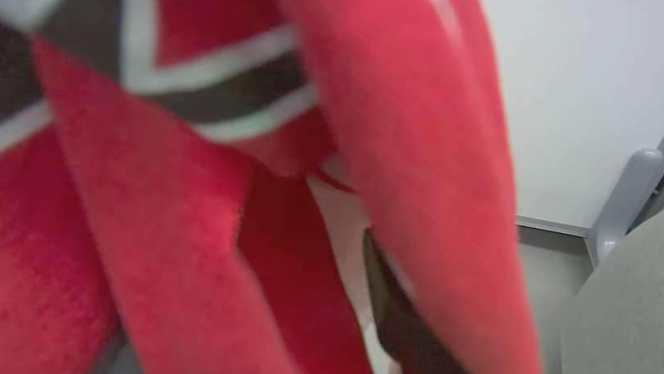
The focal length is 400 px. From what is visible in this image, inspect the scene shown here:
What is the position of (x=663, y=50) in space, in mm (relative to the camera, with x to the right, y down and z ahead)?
(411, -168, 529)

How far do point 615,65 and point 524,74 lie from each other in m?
0.107

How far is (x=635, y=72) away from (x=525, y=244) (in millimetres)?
338

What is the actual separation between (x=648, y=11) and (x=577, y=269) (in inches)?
16.63

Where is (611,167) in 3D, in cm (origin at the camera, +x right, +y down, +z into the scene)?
(41.8, -2.8, 63.1)

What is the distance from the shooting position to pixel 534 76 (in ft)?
1.934

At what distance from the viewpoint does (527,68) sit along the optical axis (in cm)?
58.6

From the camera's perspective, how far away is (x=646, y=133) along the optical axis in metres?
0.589

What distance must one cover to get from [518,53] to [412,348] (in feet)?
1.966

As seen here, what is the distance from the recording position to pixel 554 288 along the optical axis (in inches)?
27.40

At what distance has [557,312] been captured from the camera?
2.142ft

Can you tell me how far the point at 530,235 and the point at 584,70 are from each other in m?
0.342

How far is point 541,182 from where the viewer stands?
26.59 inches

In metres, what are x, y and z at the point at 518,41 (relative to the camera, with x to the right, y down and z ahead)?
(0.250, -0.194, 0.570)

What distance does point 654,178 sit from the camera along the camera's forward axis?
62.2 cm

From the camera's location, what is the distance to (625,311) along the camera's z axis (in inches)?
14.16

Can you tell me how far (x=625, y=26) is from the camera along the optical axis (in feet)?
1.726
